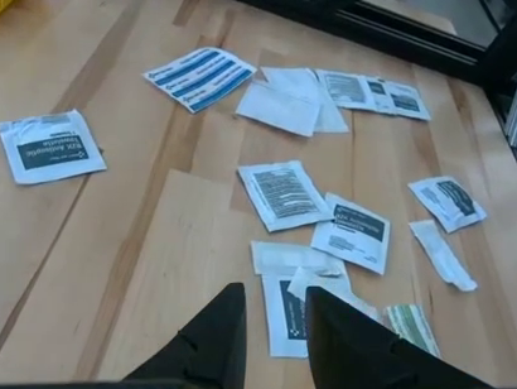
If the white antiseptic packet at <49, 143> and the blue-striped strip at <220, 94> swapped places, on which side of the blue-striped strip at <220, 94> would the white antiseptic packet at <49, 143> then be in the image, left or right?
right
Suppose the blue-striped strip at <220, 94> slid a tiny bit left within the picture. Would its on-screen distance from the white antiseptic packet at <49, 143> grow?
no
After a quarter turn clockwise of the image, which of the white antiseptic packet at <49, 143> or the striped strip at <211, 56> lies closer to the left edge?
the white antiseptic packet
